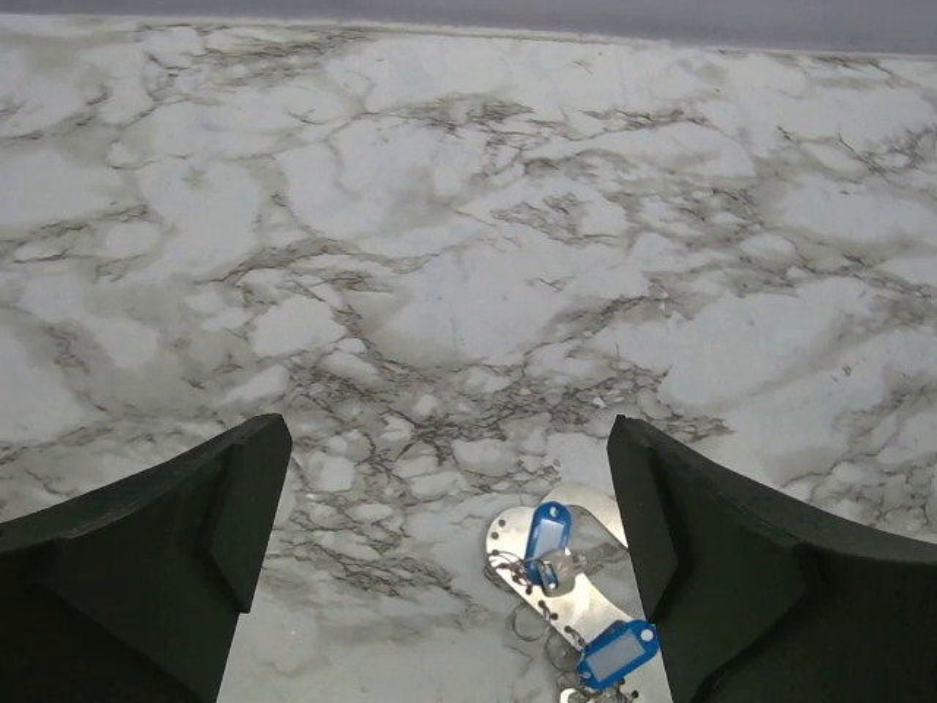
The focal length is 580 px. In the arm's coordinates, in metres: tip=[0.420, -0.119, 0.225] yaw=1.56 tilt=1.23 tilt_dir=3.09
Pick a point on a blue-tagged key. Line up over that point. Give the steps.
Blue-tagged key: at (625, 645)
Going straight down, the gripper lands at: (422, 511)
Gap right in the picture ≈ 0.113 m
Gap up in the picture ≈ -0.072 m
Picture right, in the arm's axes = (cos(yaw), sin(yaw)) = (cos(1.56), sin(1.56)) = (0.011, 1.000)
Picture up, in the arm's axes = (-sin(yaw), cos(yaw)) = (-1.000, 0.011)
Move = gap right × picture right + gap up × picture up = 0.113 × (0.011, 1.000) + (-0.072) × (-1.000, 0.011) = (0.073, 0.112) m
Target = tip + move = (0.420, -0.119) + (0.073, 0.112) = (0.493, -0.007) m
Length of the move = √(0.073² + 0.112²) = 0.134 m
Lined up before the move (within 0.02 m)? 0.134 ≥ 0.02, so no
